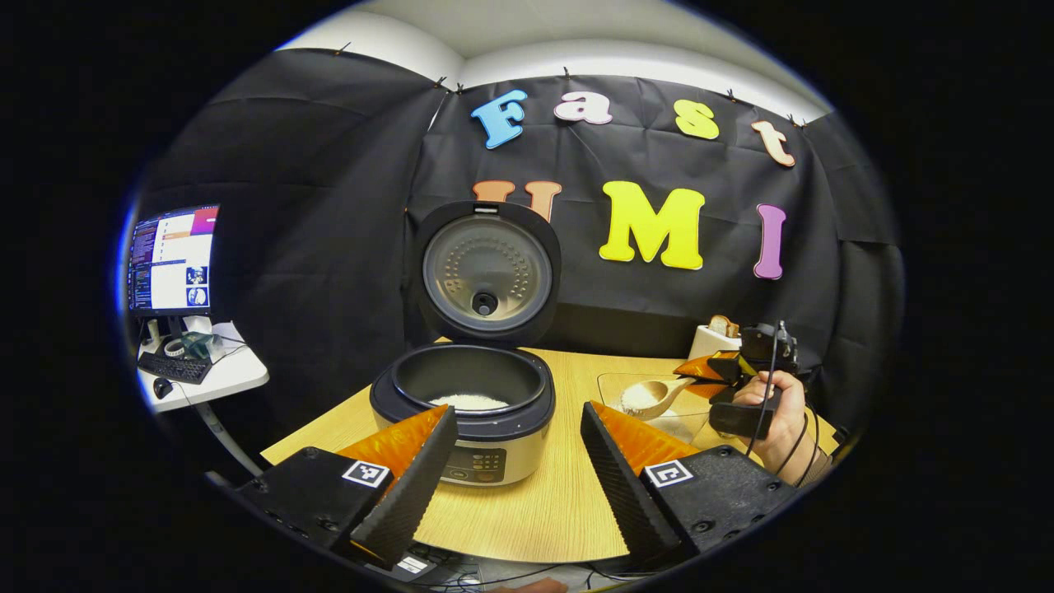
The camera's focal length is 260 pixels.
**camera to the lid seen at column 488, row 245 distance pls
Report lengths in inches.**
13.9

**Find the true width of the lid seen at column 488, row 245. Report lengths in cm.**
19.8

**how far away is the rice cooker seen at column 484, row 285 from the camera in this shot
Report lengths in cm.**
38.1

